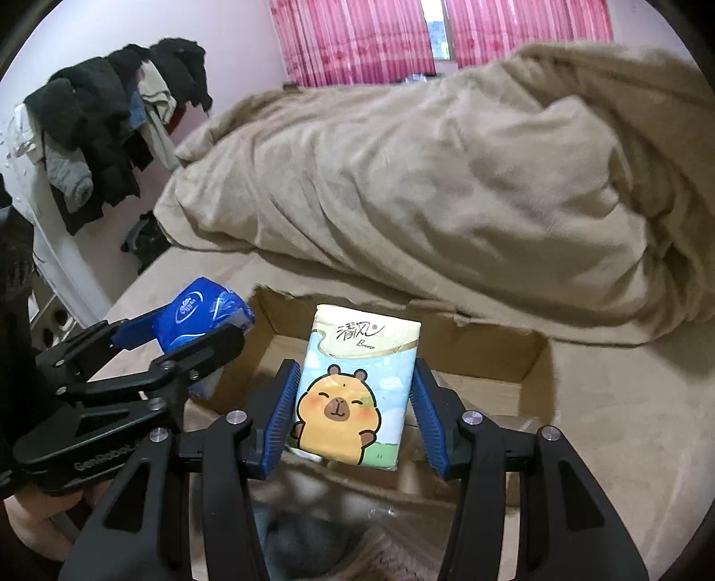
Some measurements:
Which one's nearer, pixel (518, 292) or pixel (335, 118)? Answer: Pixel (518, 292), it seems.
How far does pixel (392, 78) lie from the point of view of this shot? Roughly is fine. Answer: The depth is 184 centimeters.
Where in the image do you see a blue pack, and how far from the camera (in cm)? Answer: (201, 313), 15 centimeters
